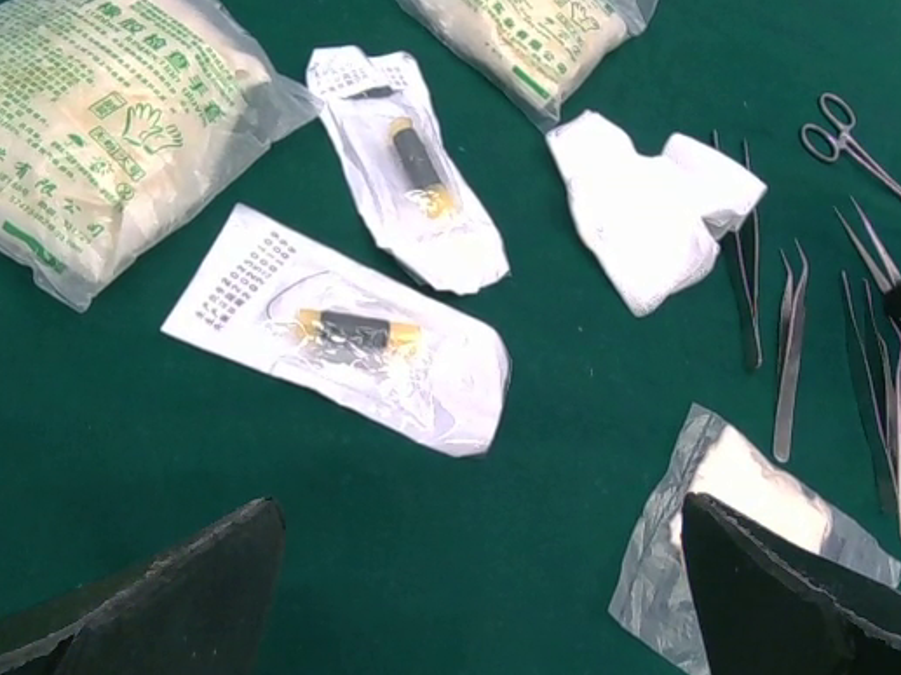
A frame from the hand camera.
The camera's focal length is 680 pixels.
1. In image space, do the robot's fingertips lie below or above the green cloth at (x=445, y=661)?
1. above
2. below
1.
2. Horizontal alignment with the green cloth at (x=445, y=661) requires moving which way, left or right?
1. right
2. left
2.
